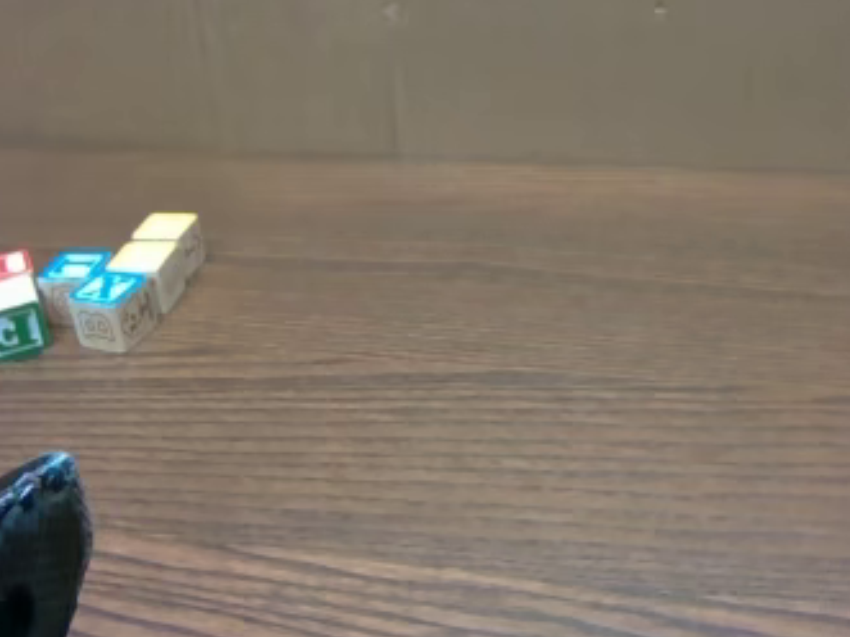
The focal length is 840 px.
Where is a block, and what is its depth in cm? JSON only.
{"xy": [111, 304], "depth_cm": 42.0}
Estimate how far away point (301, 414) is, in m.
0.386
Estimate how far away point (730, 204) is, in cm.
57.1
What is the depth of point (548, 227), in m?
0.546
